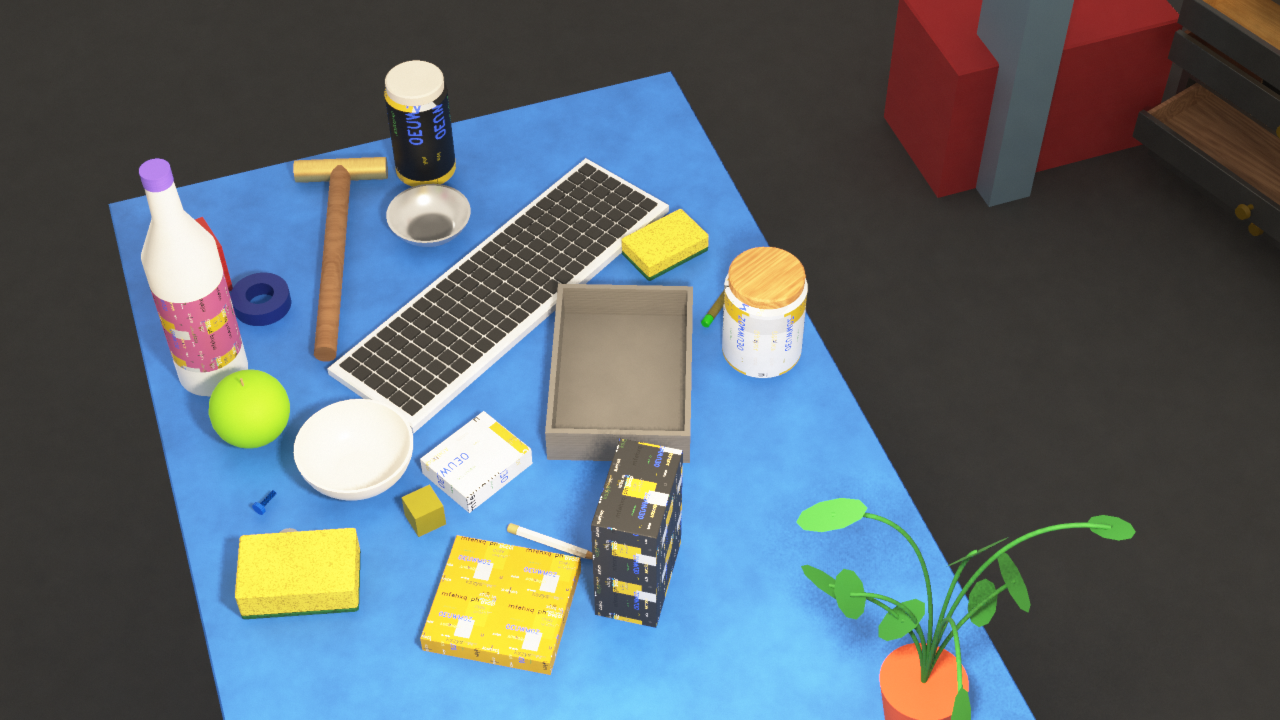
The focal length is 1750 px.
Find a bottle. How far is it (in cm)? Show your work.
Location: (188, 288)
Edge pixels: (150, 286), (221, 266)
Size in pixels = sqrt((221 - 150)^2 + (286 - 266)^2) = 74 px
Real size: about 7.4 cm
Distance = focal length * real size / size in pixels = 1750 * 7.4 / 74 = 175.0 cm
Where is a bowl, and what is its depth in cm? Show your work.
Location: (354, 449)
Edge pixels: (294, 450), (412, 450)
Size in pixels = 412 - 294 = 118 px
Real size: about 12.1 cm
Distance = focal length * real size / size in pixels = 1750 * 12.1 / 118 = 179.4 cm
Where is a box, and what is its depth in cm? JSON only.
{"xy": [637, 532], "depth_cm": 159.8}
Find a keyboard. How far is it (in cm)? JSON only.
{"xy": [496, 293], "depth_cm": 197.9}
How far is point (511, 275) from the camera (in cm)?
200.1
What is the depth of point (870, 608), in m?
1.724
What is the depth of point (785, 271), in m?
1.849
